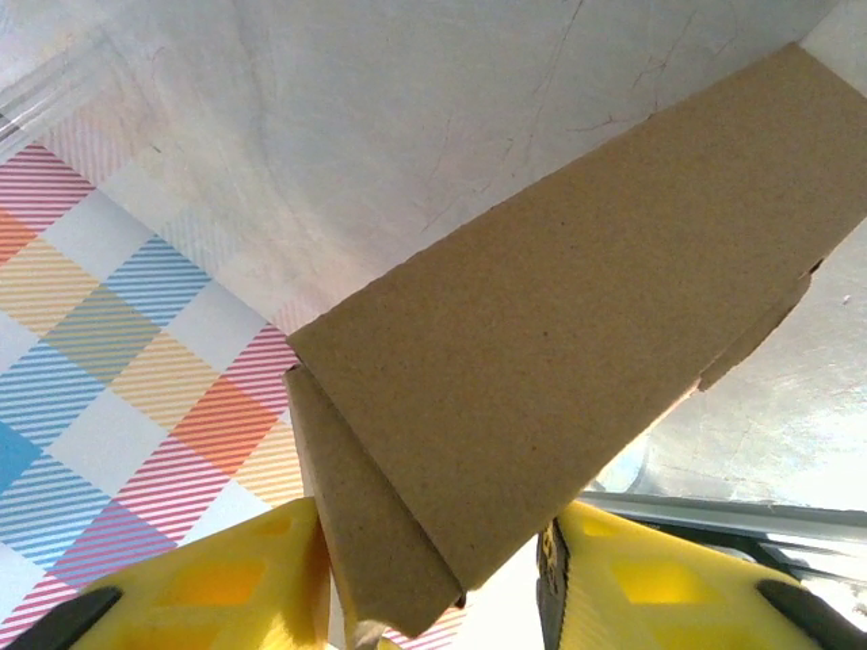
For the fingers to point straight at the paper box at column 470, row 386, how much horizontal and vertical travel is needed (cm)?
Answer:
0.5 cm to the right / 2.7 cm up
